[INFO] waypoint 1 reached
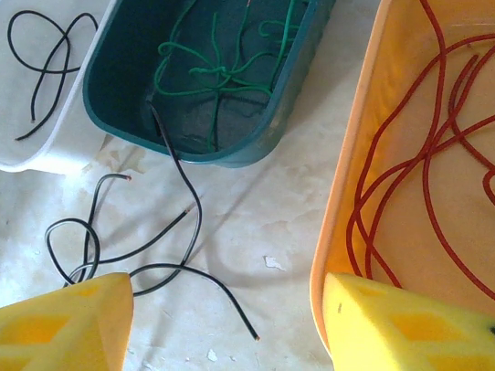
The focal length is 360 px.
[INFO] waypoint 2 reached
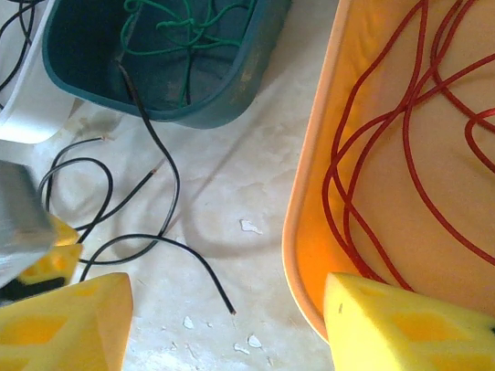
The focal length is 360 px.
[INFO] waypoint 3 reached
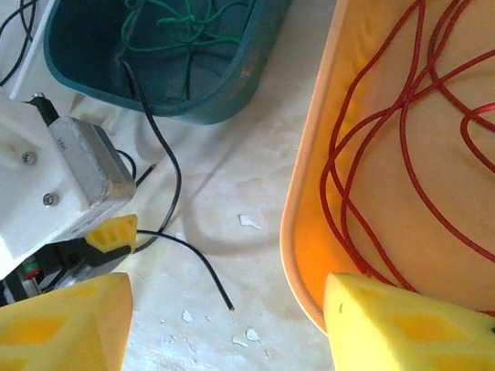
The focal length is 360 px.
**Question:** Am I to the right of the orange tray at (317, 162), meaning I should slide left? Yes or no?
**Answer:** No.

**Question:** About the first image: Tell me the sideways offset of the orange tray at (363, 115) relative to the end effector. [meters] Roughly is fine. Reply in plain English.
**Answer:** Something like 0.07 metres to the right.

